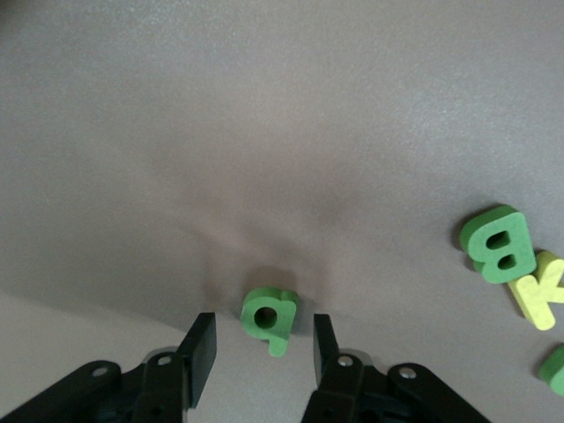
Can you tell how far the small green letter at pixel (x=269, y=317) is from the camera?
Approximately 6.3 in
How much more depth does the spot at pixel (x=516, y=365) have than the spot at pixel (x=449, y=245)?
Approximately 1.0 in
what depth is the spot at pixel (x=334, y=70) at
Approximately 4.9 in
Report the depth value at the spot at pixel (x=547, y=76).
Approximately 4.9 in
Estimate how far from the lens the spot at pixel (x=421, y=204) is.
Approximately 5.6 in
